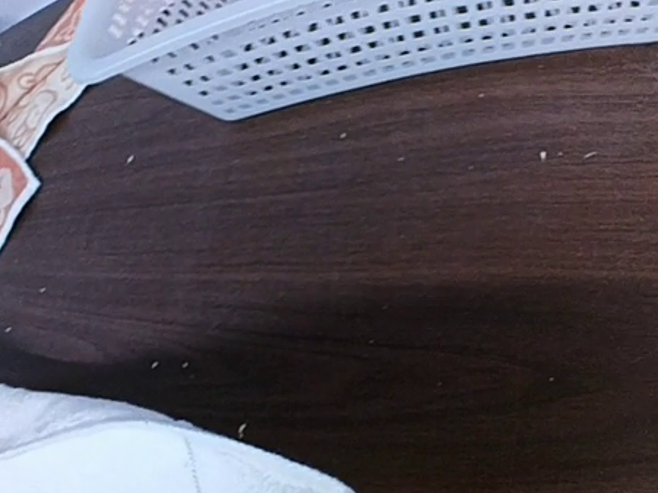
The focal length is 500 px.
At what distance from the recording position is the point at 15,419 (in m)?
0.21

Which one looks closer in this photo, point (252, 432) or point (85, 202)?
point (252, 432)

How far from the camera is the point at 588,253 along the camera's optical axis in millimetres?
197

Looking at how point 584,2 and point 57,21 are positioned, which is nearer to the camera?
point 584,2

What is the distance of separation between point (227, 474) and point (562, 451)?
0.13 m

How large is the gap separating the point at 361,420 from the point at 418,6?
17.9 cm

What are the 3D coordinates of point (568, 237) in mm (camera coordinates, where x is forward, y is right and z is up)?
(203, 106, 5)

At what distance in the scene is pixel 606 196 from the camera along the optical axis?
0.20m

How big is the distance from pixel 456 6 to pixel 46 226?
32.1 cm

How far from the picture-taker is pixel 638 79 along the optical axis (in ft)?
0.71

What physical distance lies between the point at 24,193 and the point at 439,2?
35.1 cm

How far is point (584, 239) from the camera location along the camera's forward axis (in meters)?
0.20

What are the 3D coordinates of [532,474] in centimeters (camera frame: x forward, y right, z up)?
(17.2, 8.1, -9.1)

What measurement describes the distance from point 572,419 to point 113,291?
0.857ft

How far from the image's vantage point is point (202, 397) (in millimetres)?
239

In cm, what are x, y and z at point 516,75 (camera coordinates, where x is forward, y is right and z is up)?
(24.5, 10.0, 9.4)

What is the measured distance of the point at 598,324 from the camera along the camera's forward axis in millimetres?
185

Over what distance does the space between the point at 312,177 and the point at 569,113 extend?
0.456ft

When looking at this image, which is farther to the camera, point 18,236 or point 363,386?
point 18,236

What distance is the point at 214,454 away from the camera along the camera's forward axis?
15.1 cm

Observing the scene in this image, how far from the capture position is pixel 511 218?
21.6 cm

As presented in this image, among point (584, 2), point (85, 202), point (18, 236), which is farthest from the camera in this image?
point (18, 236)

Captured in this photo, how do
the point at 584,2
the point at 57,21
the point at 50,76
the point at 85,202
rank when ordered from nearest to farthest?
the point at 584,2, the point at 85,202, the point at 50,76, the point at 57,21
